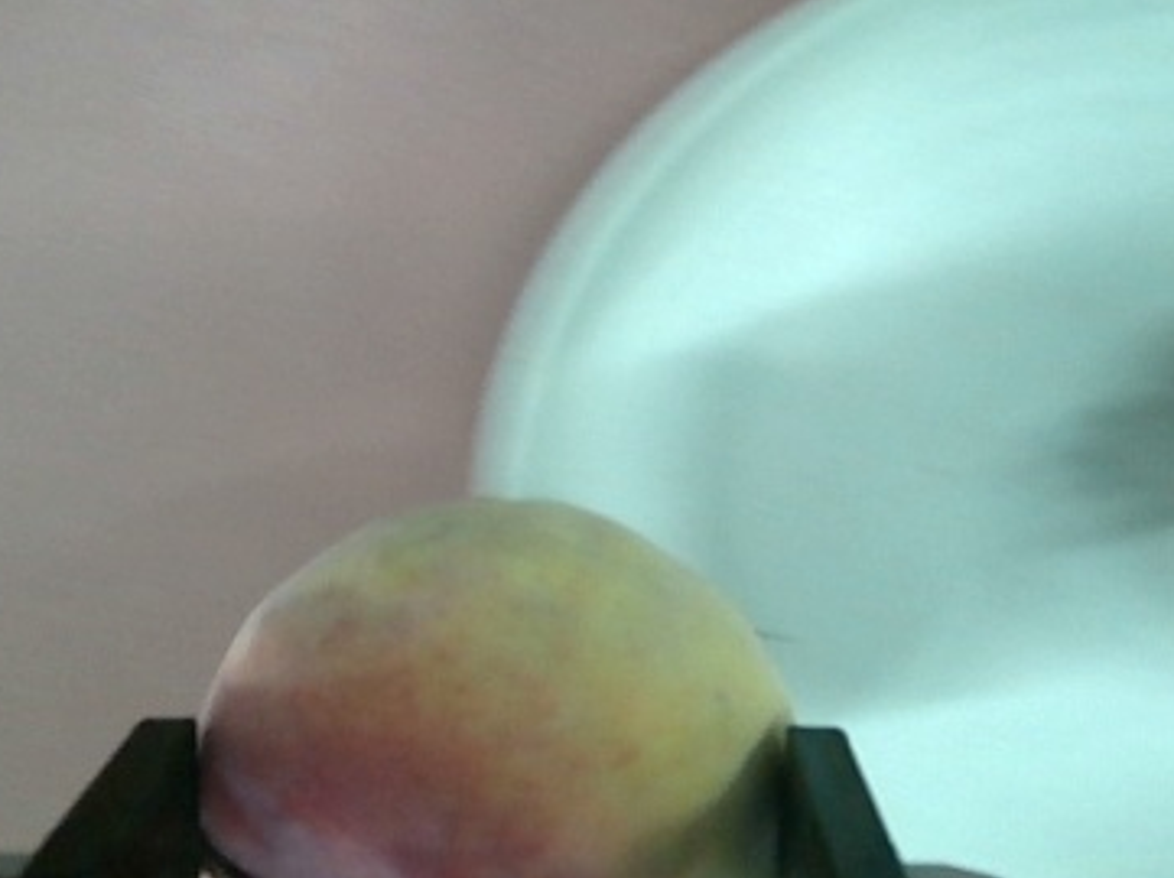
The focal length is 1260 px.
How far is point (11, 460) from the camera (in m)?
0.285
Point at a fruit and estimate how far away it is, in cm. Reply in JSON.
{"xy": [492, 733], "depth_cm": 13.2}
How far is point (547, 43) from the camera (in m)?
0.233
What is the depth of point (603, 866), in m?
0.129
